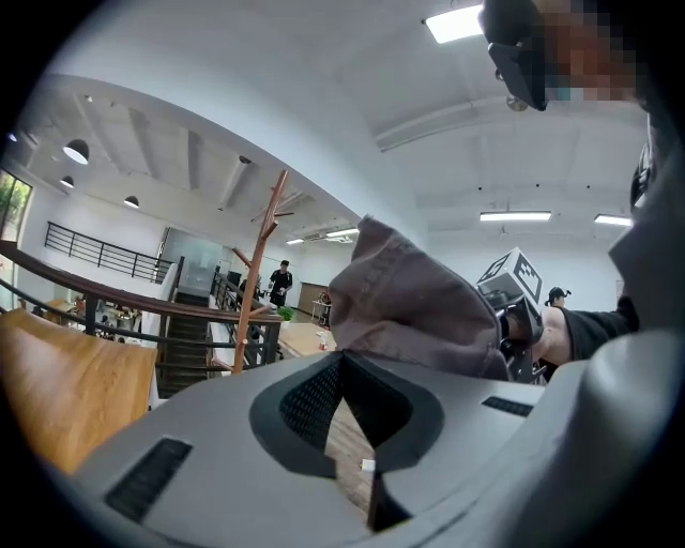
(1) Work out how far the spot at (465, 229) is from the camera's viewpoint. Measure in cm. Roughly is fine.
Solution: about 342 centimeters
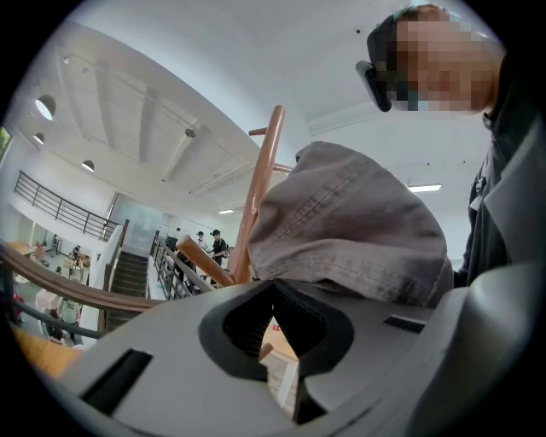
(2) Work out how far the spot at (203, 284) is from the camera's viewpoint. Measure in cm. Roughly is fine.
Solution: about 98 centimeters
